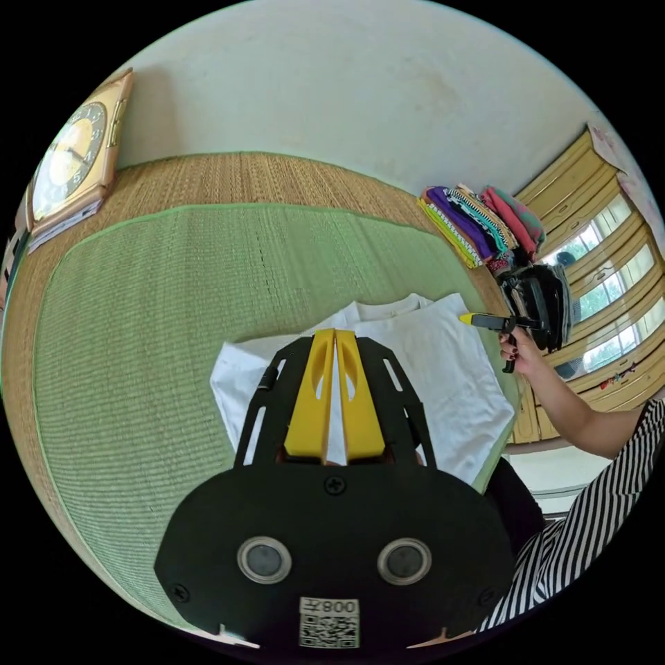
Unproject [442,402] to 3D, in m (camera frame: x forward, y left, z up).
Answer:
(0.344, -0.216, -0.129)

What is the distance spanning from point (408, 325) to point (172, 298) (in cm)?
41.1

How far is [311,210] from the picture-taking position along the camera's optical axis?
393 millimetres

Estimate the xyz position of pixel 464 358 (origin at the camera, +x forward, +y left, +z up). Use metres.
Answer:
(0.425, -0.326, -0.050)

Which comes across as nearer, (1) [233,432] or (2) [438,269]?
(1) [233,432]

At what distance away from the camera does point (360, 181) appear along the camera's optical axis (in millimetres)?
557

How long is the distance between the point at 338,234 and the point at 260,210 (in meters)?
0.176

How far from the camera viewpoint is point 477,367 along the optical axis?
0.434 metres

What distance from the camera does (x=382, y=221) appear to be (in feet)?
1.644

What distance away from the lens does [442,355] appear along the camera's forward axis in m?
0.391

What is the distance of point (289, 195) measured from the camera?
1.265ft

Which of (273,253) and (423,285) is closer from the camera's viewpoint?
(273,253)

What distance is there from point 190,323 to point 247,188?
0.347m

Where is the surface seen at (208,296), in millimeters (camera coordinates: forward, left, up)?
(244, 182, 60)

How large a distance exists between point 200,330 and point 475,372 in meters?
0.589

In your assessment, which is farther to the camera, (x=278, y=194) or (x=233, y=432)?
(x=278, y=194)

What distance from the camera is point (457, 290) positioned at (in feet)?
1.819

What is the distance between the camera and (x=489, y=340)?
0.542m

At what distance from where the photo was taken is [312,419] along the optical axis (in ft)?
0.233

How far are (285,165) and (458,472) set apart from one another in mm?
885

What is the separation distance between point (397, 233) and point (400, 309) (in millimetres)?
284

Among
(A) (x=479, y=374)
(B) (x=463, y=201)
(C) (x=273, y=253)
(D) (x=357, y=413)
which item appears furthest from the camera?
(B) (x=463, y=201)

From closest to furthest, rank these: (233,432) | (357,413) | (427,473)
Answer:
(427,473), (357,413), (233,432)
